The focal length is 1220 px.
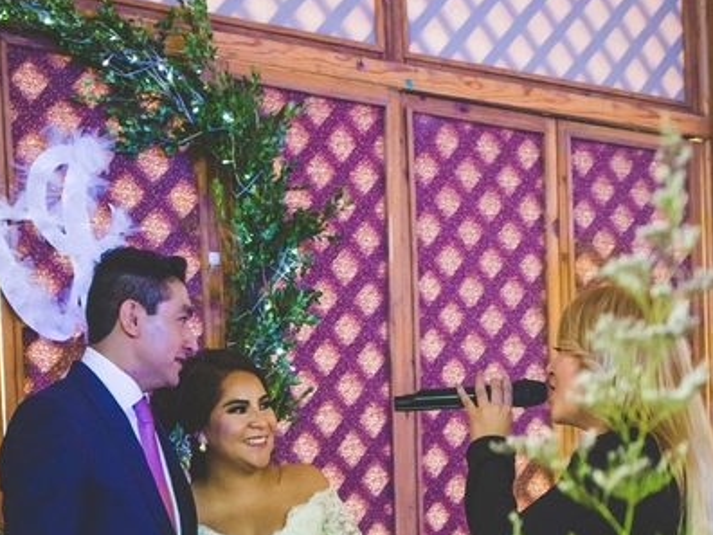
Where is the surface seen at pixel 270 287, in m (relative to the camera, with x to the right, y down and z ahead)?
(-0.21, 0.05, 2.96)

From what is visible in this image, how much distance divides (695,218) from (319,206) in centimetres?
160

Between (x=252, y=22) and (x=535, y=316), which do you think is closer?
(x=252, y=22)

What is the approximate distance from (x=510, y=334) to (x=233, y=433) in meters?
1.57

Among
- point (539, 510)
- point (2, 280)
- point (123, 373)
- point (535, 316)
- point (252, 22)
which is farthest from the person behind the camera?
point (535, 316)

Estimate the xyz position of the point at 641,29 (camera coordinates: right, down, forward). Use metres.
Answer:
(0.97, -0.81, 4.18)

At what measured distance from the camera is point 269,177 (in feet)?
9.74

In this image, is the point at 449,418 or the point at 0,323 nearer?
the point at 0,323

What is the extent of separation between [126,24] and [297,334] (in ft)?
2.98

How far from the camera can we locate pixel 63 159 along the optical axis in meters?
2.83

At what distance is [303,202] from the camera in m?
3.29

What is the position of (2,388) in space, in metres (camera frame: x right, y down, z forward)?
(-0.79, 0.27, 2.67)

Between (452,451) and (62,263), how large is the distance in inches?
53.3

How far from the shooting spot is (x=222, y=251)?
3101 mm

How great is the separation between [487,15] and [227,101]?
3.79ft

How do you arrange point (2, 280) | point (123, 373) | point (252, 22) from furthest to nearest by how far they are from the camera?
point (252, 22) → point (2, 280) → point (123, 373)

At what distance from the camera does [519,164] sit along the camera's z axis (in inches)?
150

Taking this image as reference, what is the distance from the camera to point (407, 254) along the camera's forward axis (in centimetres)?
348

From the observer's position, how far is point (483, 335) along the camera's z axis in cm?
369

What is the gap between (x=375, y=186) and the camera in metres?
3.44

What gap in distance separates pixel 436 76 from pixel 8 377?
1564 millimetres

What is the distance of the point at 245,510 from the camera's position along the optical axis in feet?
7.86

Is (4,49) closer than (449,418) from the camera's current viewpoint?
Yes
